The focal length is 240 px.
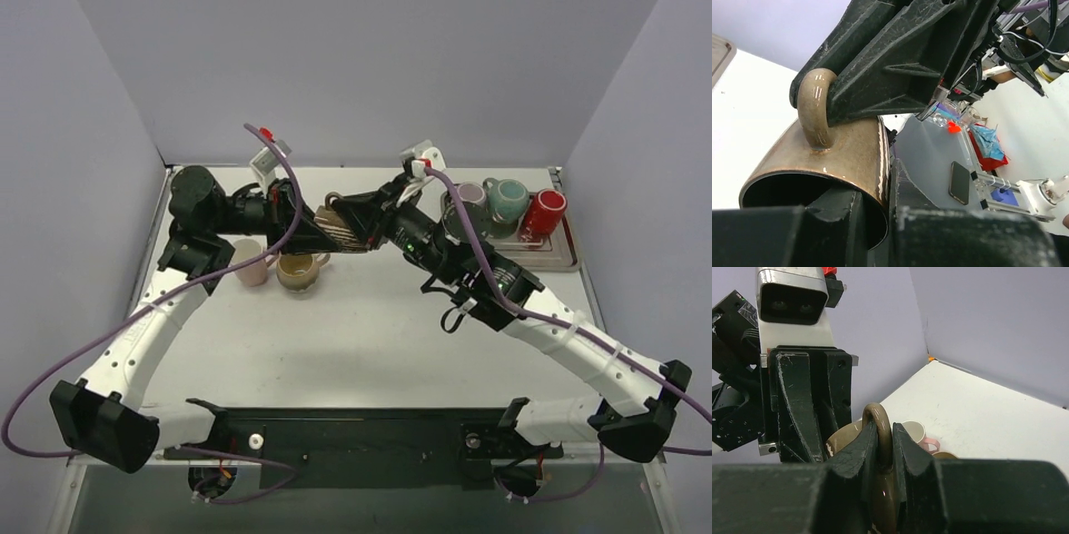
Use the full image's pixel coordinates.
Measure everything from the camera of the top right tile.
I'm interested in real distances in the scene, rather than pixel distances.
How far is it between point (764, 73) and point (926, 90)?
67.7cm

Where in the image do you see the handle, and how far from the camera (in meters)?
(815,110), 0.091 meters

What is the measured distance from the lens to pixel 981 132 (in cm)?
239.7

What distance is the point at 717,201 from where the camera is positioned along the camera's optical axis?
44.3cm

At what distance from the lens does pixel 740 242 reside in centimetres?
3.1

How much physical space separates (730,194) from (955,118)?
0.93m

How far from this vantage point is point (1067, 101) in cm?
213.2

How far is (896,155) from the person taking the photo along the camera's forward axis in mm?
783

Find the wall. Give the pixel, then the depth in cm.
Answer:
(766, 14), 67.2 cm

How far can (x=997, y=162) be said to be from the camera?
238.2 centimetres

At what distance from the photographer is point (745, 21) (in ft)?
2.23

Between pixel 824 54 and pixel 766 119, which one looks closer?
pixel 824 54

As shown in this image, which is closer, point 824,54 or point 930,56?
point 824,54

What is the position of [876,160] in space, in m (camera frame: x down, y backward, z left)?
(0.013, -0.115, 0.007)

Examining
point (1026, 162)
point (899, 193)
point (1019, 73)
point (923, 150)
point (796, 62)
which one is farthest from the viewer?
point (1026, 162)

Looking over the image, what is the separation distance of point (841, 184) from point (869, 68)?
0.163 ft

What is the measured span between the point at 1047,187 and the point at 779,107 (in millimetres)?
1038

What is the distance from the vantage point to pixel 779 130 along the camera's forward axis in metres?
0.61

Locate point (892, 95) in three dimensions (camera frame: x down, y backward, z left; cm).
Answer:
(-2.2, -13.9, -0.1)
